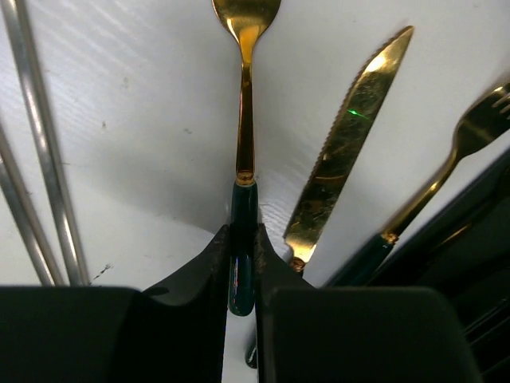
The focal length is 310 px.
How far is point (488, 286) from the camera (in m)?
0.18
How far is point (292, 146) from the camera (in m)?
0.13
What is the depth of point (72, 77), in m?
0.11
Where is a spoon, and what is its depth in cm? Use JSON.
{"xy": [247, 19], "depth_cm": 10.4}
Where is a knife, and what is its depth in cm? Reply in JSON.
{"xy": [369, 89], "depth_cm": 12.2}
